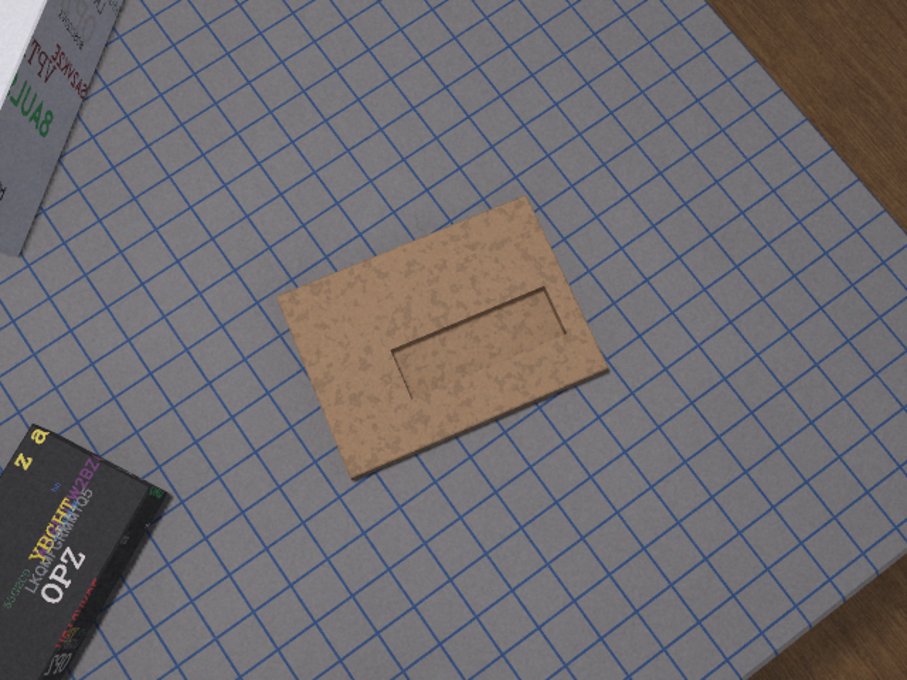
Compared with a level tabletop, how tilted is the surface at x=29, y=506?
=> approximately 0 deg
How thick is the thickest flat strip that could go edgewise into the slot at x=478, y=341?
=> approximately 2 centimetres
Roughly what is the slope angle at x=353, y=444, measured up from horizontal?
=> approximately 0 deg
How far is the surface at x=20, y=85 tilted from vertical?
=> approximately 0 deg
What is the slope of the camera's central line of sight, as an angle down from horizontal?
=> approximately 76 deg
